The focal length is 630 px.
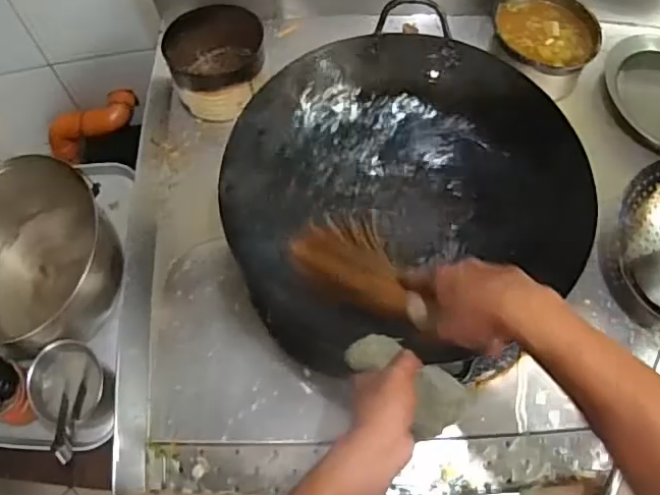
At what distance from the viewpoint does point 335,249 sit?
70.6cm

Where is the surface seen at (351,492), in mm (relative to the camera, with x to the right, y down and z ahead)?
(16, 190, 463)

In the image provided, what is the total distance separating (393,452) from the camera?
19.79 inches

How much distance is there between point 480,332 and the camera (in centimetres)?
50.7

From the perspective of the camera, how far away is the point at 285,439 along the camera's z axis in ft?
2.584

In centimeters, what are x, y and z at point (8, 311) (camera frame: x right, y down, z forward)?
(-51.9, 9.4, 91.1)

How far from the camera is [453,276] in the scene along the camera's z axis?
0.536m

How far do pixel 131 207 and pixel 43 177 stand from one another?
14.3cm

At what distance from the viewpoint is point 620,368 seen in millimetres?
418

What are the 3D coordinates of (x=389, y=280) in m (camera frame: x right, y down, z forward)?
(0.063, 0.035, 0.653)

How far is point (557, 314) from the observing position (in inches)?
18.44

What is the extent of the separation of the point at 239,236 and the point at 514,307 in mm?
346

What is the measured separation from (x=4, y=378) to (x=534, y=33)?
92.4cm

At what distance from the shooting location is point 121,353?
812 mm

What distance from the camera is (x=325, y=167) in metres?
0.816
